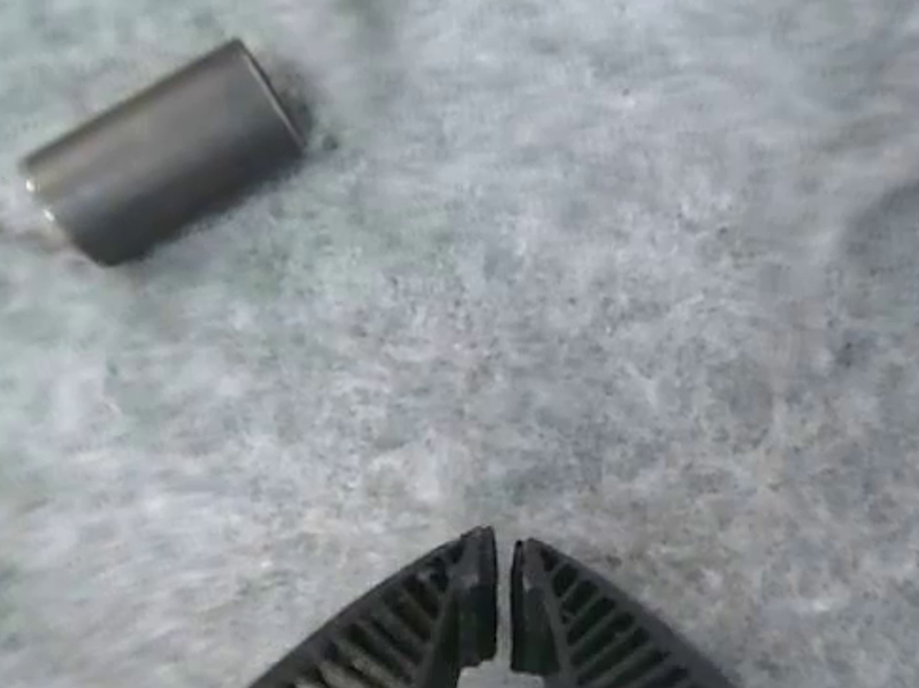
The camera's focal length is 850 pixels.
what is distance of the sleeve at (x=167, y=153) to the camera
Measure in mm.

118 millimetres

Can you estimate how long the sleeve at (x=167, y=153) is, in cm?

3.5 centimetres

